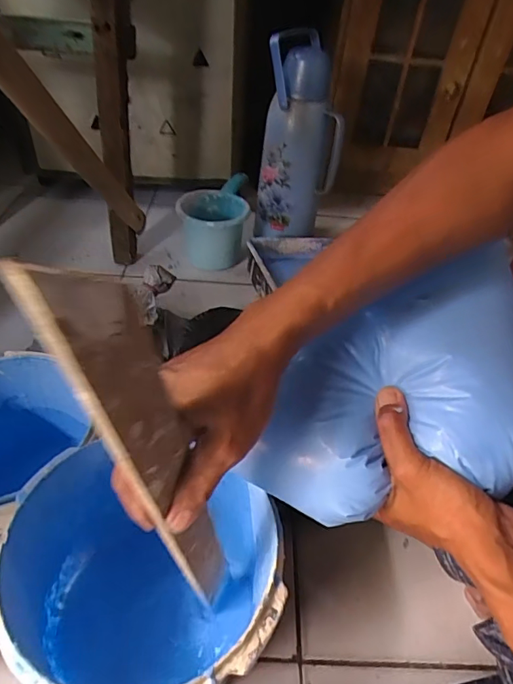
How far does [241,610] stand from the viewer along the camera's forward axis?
0.45 metres

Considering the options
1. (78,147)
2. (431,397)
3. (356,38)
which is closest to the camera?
(431,397)

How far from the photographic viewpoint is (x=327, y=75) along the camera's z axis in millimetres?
880

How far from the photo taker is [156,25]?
2.583 feet

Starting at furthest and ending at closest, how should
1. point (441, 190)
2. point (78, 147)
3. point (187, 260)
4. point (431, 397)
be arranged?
point (187, 260), point (78, 147), point (431, 397), point (441, 190)

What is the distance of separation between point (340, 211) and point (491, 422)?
928mm

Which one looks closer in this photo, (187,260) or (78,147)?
(78,147)

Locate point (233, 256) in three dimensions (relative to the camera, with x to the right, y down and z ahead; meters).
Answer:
(-0.046, -0.172, 0.950)

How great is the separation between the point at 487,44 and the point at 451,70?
0.08 meters

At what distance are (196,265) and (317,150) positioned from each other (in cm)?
31.9

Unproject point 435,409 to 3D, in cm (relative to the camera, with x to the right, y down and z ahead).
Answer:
(11.8, 4.4, 31.3)

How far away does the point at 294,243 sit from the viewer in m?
0.95

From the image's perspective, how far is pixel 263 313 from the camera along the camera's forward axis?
27.6 centimetres

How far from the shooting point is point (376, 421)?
32.8 cm

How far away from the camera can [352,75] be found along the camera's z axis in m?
1.14

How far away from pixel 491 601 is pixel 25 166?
1.08 meters

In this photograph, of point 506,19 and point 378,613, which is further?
point 506,19

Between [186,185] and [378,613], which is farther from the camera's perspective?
[186,185]

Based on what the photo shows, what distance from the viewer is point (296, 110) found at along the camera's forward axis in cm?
82.0

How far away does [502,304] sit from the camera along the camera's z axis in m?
0.35

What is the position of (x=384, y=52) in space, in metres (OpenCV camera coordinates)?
(0.282, -0.640, 1.036)

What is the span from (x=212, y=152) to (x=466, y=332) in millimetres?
858

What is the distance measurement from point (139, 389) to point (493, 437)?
0.744 feet
